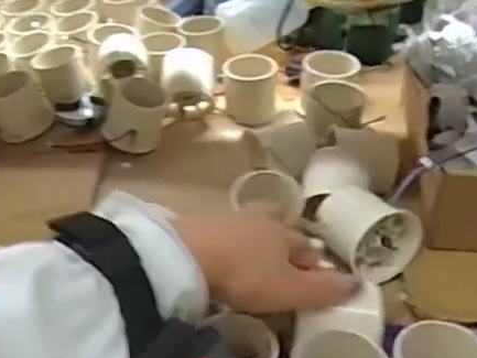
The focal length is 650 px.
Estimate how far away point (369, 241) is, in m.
0.449
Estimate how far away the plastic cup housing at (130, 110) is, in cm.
61.3
